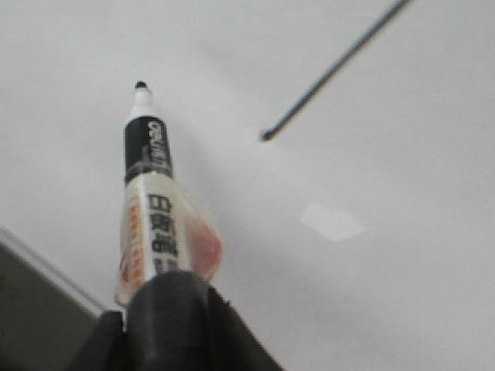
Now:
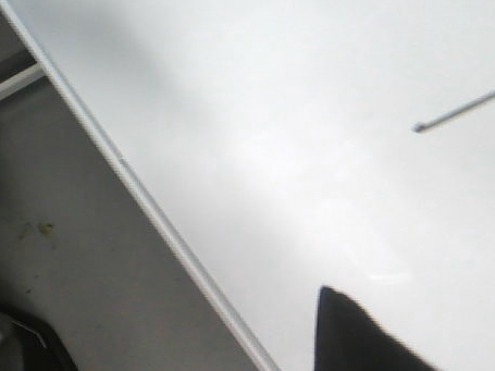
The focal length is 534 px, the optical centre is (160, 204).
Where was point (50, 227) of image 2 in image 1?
[3, 280]
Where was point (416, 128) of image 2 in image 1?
[262, 137]
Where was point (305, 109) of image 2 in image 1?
hidden
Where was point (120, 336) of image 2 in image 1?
hidden
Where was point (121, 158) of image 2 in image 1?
out of view
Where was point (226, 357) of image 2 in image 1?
hidden
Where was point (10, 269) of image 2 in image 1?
out of view
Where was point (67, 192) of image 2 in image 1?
hidden
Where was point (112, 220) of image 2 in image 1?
hidden
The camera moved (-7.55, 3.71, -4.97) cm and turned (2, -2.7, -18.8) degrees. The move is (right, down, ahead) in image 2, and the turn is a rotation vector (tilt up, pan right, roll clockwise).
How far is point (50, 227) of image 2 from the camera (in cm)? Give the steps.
Same point in image 1: (3, 280)
Lens distortion: small
Corrected for the turn = (3, 280) rotated by (-2, 2.7, 18.8) degrees = (10, 247)
Shift in x = 10 − 50 = -40 px
Pixels from centre = 10 − 160 = -150 px
Depth = (focal length × move right − pixels from centre × move ahead) ÷ shift = (534 × (-7.55) − (-150) × (-4.97)) ÷ (-40) = (-4031.7 − 745.5) ÷ (-40) = -4777.2 ÷ (-40) = 119.4 cm
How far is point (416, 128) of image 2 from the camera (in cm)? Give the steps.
Same point in image 1: (262, 137)
Lens distortion: small
Corrected for the turn = (262, 137) rotated by (-2, 2.7, 18.8) degrees = (301, 196)
Shift in x = 301 − 416 = -115 px
Pixels from centre = 301 − 160 = 141 px
Depth = (focal length × move right − pixels from centre × move ahead) ÷ shift = (534 × (-7.55) − 141 × (-4.97)) ÷ (-115) = (-4031.7 − (-700.77)) ÷ (-115) = -3330.93 ÷ (-115) = 29.0 cm
